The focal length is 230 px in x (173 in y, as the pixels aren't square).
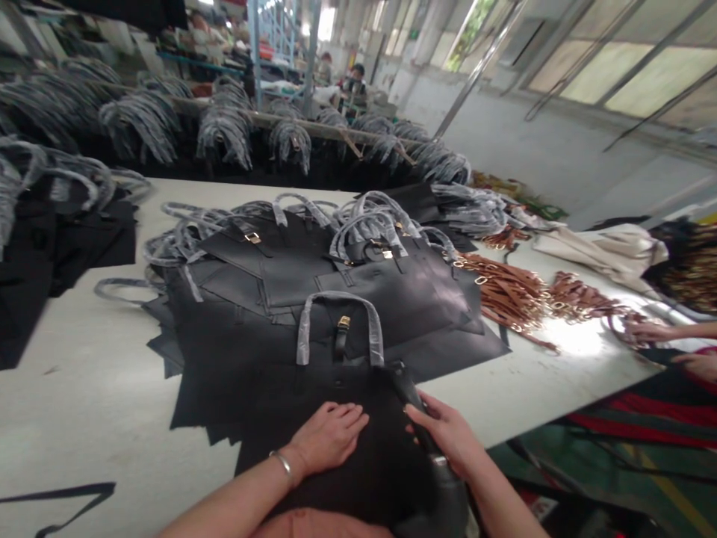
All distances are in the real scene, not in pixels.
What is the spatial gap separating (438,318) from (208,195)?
1.125 m

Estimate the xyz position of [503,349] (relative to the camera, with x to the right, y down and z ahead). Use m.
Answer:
(0.402, 0.297, 0.676)

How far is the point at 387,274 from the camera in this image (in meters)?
0.639

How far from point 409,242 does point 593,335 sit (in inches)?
29.57

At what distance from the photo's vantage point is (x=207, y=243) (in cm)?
54.5

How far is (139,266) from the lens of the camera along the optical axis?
21.85 inches

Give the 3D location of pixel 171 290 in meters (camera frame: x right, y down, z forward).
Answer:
(-0.413, 0.065, 0.490)

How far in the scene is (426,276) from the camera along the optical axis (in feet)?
2.297

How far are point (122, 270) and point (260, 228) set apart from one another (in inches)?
14.07

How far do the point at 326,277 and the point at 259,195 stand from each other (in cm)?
97.0

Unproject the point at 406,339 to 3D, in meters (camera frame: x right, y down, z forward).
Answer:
(0.120, 0.239, 0.599)

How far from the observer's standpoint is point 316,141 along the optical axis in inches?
59.25

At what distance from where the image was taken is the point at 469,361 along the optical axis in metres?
0.616

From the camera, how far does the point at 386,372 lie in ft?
1.690

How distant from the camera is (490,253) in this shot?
1063 millimetres

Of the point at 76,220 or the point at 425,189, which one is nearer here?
the point at 76,220

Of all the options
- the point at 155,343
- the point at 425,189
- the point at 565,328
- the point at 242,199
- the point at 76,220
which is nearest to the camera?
the point at 155,343

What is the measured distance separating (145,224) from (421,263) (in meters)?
0.847

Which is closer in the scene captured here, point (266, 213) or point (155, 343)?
point (155, 343)

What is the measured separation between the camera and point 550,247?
1229mm

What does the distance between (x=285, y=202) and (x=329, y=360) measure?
65.8 centimetres

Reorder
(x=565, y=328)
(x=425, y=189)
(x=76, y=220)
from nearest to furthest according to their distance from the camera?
1. (x=76, y=220)
2. (x=565, y=328)
3. (x=425, y=189)

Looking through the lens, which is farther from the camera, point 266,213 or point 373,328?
point 266,213
